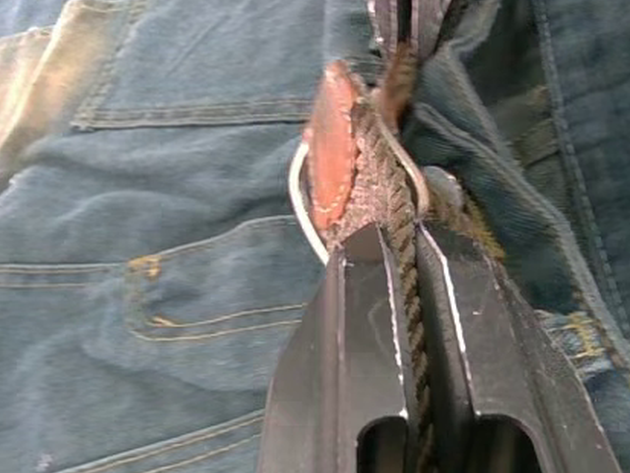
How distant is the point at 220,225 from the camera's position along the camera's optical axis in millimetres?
234

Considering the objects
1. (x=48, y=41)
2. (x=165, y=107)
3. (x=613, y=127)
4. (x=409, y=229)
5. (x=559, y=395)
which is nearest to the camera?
(x=559, y=395)

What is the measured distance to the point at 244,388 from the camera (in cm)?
20.4

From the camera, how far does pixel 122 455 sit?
21.6cm

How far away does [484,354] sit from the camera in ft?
0.208

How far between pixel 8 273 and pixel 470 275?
0.251m

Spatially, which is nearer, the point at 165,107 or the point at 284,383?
the point at 284,383

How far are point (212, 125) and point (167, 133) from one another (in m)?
0.025

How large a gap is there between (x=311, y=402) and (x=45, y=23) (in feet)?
1.302

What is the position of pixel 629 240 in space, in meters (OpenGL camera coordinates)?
(0.090, -0.001, -0.164)

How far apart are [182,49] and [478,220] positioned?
22.3 centimetres

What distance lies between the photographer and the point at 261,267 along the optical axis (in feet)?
0.712

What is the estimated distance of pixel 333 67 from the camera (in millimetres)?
126

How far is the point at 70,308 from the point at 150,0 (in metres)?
0.188

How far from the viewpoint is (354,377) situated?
6.2cm

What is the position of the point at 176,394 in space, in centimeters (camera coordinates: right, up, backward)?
(-4.9, -5.5, -21.5)

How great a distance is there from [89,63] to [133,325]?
172 mm

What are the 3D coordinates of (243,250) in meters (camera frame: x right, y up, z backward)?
(-0.027, -0.005, -0.224)

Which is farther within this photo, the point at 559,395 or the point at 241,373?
the point at 241,373

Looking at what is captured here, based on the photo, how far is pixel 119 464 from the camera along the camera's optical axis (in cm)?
21.4

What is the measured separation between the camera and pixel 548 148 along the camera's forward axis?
182 millimetres

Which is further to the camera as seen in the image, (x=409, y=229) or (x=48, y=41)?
(x=48, y=41)

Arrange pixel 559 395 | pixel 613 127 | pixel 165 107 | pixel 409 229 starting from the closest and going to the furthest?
pixel 559 395, pixel 409 229, pixel 613 127, pixel 165 107
